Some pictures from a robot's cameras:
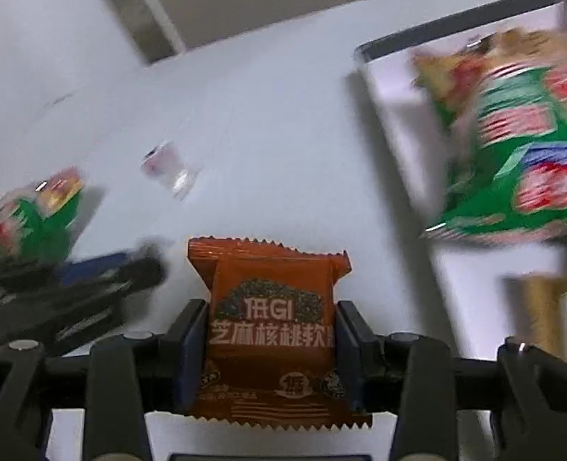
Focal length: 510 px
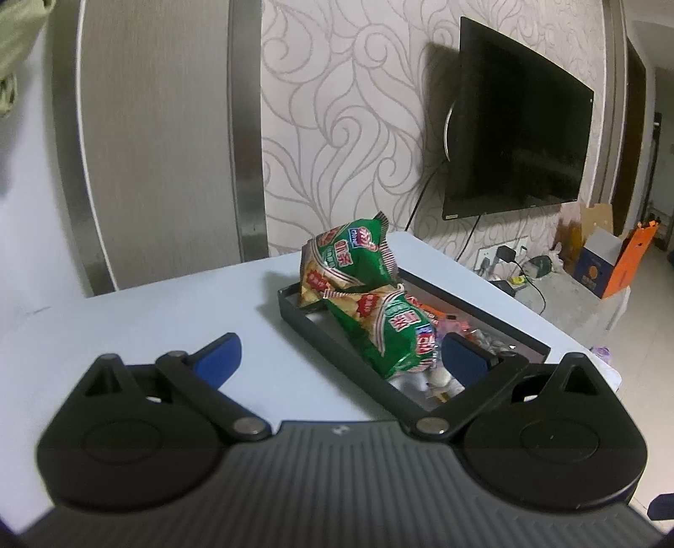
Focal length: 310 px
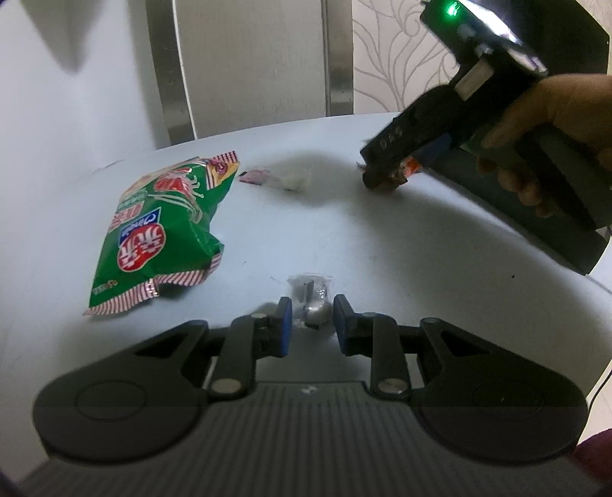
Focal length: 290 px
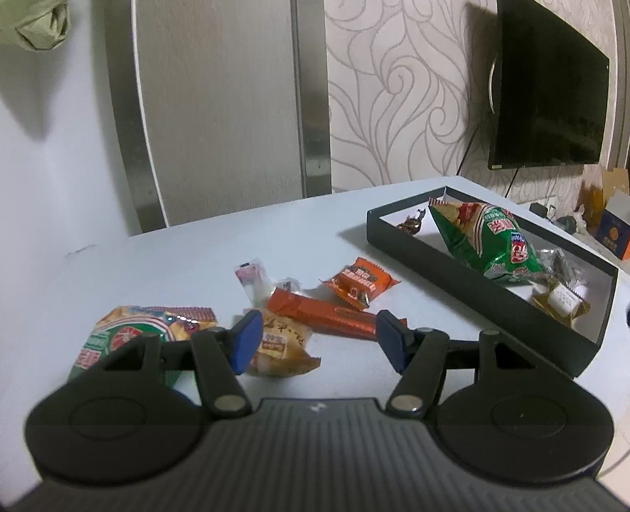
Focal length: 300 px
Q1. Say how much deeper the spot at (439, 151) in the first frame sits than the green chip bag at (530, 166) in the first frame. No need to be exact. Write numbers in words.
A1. one hundred nine millimetres

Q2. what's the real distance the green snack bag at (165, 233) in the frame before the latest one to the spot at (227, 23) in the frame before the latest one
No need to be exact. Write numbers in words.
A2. four hundred sixty-nine millimetres

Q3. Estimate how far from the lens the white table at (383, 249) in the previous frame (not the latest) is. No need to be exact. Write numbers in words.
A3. two hundred fifteen millimetres

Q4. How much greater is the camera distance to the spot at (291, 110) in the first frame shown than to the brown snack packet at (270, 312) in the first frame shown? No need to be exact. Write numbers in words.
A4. two hundred seventy-eight millimetres

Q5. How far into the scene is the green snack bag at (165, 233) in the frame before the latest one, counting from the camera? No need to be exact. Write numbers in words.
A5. one hundred forty-eight millimetres

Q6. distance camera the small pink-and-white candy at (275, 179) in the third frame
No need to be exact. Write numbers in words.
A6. three hundred eight millimetres

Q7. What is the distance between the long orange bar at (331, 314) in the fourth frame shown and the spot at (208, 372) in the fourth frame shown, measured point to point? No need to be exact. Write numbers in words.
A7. one hundred eighty-one millimetres

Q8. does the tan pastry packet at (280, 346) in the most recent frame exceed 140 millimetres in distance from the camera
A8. yes

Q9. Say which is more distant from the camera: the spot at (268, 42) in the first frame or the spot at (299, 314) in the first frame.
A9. the spot at (268, 42) in the first frame

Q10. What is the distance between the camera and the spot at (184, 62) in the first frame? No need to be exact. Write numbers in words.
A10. five hundred sixty-one millimetres

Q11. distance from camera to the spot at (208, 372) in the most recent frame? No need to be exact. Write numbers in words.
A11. seventy-five millimetres

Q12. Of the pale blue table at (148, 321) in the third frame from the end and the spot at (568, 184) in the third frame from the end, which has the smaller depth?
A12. the pale blue table at (148, 321) in the third frame from the end

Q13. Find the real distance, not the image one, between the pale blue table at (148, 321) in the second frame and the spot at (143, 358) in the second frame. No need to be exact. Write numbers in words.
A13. seventy-nine millimetres

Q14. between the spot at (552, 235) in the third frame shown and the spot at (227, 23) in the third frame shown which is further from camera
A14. the spot at (227, 23) in the third frame shown

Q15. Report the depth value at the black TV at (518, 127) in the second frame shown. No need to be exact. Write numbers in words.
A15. seven hundred fifty-four millimetres

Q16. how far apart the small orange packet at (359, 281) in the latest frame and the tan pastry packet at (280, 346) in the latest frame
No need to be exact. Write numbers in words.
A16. one hundred nine millimetres

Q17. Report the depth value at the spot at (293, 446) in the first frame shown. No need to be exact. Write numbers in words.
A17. two hundred thirty-six millimetres

